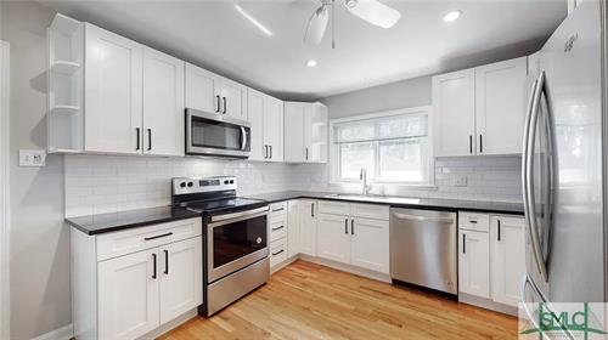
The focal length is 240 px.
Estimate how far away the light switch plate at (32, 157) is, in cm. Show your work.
Opposite edges: (18, 157), (45, 157)
Real size: about 19.0 cm
Size in the image = 45 - 18 = 27 px
Distance = focal length * real size / size in the image = 240 * 19.0 / 27 = 168.9 cm
